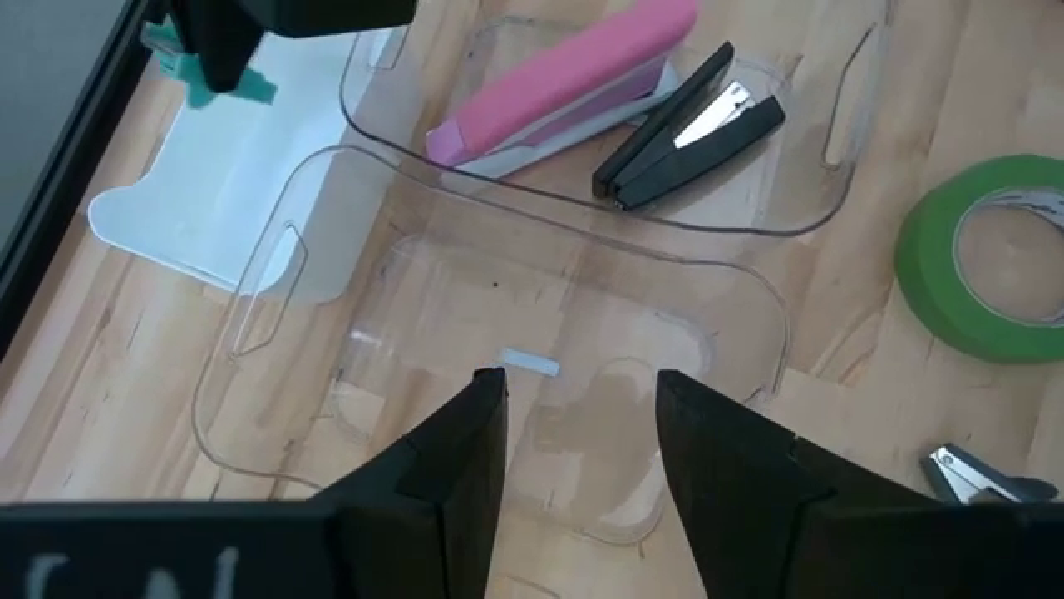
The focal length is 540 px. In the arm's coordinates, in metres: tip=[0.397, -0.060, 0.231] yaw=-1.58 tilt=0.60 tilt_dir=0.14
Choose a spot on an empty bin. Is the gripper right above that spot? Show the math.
Empty bin: at (333, 333)
Spot straight below the gripper: (593, 428)
Error right in the picture: about -0.178 m
Error up in the picture: about 0.063 m
Picture right, in the arm's axes = (cos(yaw), sin(yaw)) = (cos(-1.58), sin(-1.58)) = (-0.009, -1.000)
Picture up, in the arm's axes = (-sin(yaw), cos(yaw)) = (1.000, -0.009)
Move = error right * picture right + error up * picture up = -0.178 * (-0.009, -1.000) + 0.063 * (1.000, -0.009) = (0.065, 0.177) m
Goal = tip + move = (0.397, -0.060) + (0.065, 0.177) = (0.462, 0.117) m
Length of the move = sqrt(0.065^2 + 0.177^2) = 0.189 m
Lined up (within 0.02 m)? 0.189 >= 0.02, so no
